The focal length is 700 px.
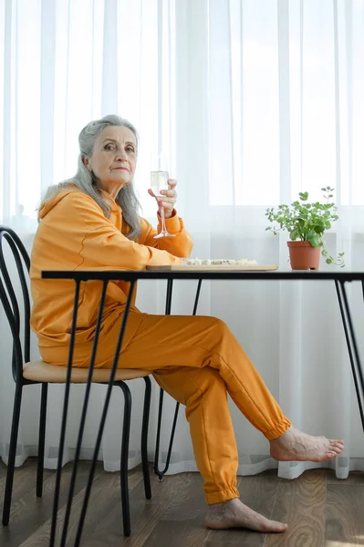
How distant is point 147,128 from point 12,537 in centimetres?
150

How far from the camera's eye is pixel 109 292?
6.99 feet

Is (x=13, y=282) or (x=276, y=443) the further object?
(x=13, y=282)

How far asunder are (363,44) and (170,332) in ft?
4.28

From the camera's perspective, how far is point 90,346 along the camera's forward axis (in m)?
2.05

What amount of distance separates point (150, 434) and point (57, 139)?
1184 millimetres

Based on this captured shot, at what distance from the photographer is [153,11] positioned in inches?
104

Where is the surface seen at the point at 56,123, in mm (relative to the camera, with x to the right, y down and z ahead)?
(-486, -579, 2713)

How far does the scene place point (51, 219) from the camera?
2.08 meters

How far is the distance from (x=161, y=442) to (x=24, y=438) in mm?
562

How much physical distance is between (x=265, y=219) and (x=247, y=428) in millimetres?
780

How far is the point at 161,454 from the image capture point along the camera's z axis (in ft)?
8.57

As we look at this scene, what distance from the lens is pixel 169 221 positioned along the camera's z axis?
2.28 metres

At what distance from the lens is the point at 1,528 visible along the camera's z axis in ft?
6.65

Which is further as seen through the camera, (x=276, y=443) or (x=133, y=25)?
(x=133, y=25)

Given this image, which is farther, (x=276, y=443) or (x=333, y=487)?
(x=333, y=487)

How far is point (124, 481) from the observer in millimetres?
1995

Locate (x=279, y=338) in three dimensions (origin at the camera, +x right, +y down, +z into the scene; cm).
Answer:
(36, 24, 258)

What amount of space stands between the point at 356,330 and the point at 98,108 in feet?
4.17

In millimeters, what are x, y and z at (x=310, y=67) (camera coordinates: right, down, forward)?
(468, -752, 2559)

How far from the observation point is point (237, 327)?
262 cm
